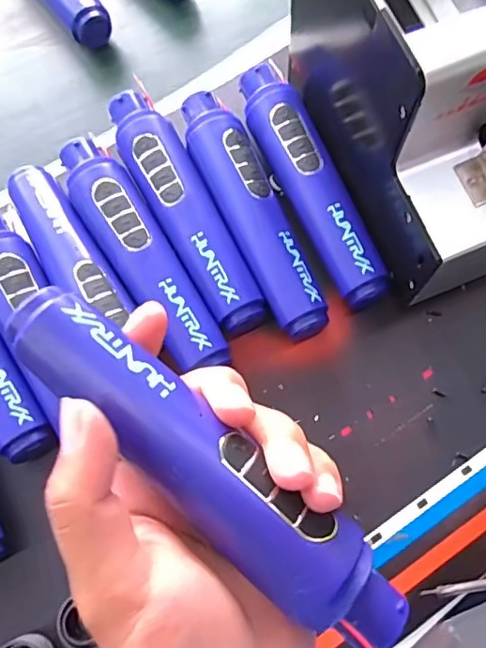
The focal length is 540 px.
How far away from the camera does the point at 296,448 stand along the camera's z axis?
0.188m

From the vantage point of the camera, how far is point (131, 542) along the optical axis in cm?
17.1

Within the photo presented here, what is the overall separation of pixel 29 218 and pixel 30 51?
175 millimetres

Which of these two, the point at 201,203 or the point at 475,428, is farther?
the point at 201,203

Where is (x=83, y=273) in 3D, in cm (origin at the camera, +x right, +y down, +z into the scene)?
(-9.3, -2.9, 32.3)

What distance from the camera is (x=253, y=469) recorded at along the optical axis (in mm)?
188

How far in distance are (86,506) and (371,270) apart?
0.702ft

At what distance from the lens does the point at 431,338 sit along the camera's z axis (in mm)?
331

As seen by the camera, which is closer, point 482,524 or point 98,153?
point 482,524

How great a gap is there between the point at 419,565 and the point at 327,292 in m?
0.169

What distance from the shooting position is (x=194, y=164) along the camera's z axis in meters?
0.350

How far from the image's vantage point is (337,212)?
0.324 metres

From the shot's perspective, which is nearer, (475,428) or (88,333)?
(88,333)

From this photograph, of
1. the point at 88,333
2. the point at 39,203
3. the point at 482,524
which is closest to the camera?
the point at 88,333

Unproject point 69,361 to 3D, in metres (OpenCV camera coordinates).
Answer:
(-0.060, 0.013, 0.194)

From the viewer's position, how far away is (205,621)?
0.559ft

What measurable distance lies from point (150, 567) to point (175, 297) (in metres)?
0.173

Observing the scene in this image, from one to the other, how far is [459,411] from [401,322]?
6.5 centimetres

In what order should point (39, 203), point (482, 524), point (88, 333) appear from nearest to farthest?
point (88, 333), point (482, 524), point (39, 203)

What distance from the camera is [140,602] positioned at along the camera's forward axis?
0.163 metres

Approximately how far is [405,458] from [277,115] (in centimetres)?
22.6

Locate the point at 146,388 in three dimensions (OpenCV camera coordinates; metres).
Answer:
(-0.033, 0.023, 0.190)

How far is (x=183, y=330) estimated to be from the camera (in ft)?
1.019
